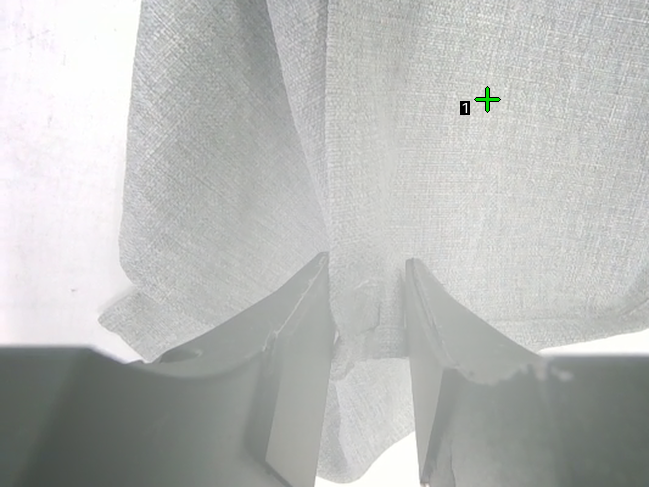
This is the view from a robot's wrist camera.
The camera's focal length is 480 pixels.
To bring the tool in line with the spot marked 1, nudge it right.
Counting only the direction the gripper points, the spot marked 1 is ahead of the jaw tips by 5.5cm.
